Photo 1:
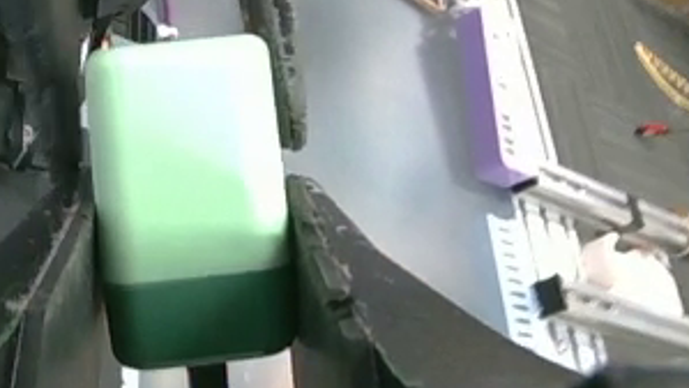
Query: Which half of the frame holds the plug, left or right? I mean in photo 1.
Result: left
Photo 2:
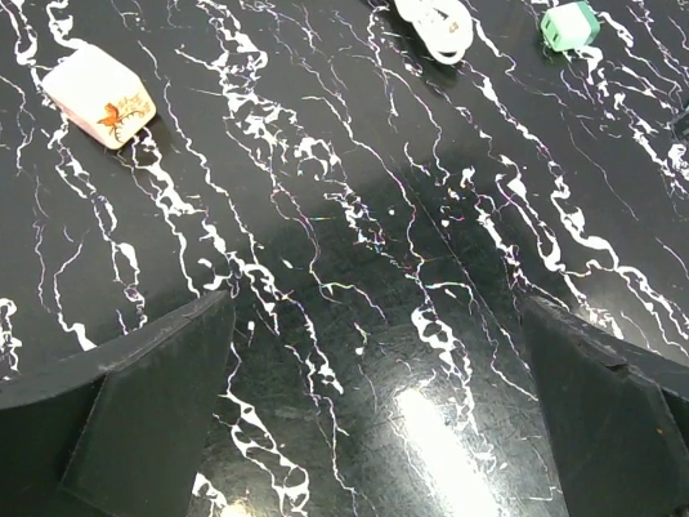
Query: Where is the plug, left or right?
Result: right
